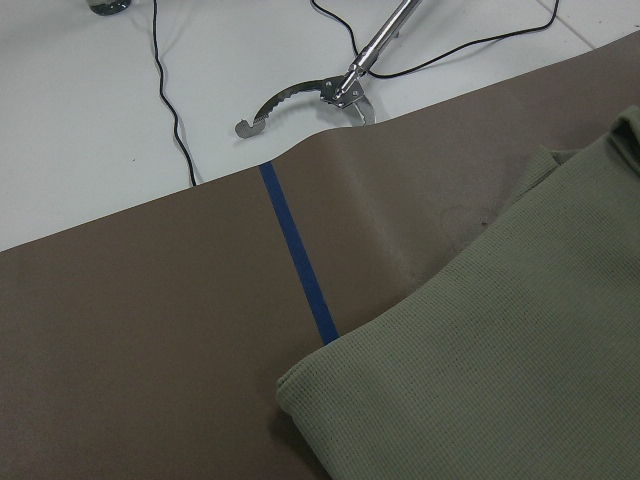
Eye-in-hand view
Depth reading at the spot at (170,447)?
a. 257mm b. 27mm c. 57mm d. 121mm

a. 257mm

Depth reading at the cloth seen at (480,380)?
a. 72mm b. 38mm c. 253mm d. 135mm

c. 253mm

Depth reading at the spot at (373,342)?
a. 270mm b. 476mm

a. 270mm

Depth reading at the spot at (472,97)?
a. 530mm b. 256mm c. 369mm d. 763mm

c. 369mm

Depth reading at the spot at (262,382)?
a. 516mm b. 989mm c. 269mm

c. 269mm

